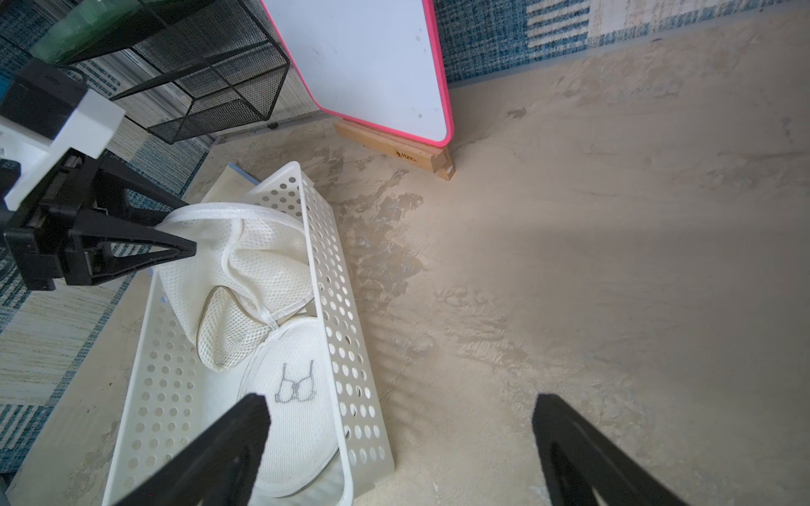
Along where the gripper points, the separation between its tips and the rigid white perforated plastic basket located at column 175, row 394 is 6.1 in.
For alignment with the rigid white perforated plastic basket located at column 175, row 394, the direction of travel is left.
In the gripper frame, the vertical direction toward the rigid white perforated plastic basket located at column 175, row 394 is down.
